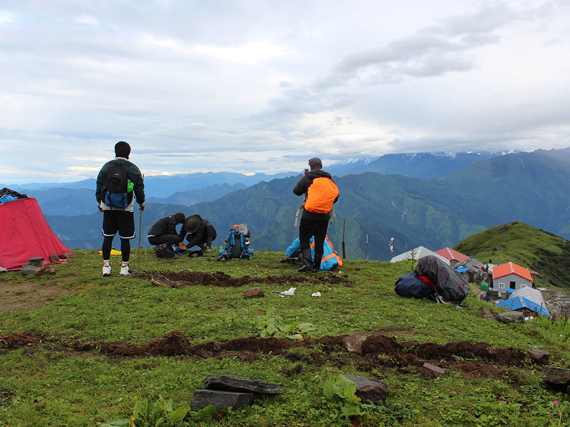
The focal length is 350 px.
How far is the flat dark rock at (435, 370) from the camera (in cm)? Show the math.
Edge pixels: (423, 364), (447, 372)
Actual size ≈ 30.9 cm
Apparent size = √((447 - 423)² + (372 - 364)²) = 25 px
Distance = focal length × actual size / apparent size = 350 × 30.9 / 25 = 432.6 cm
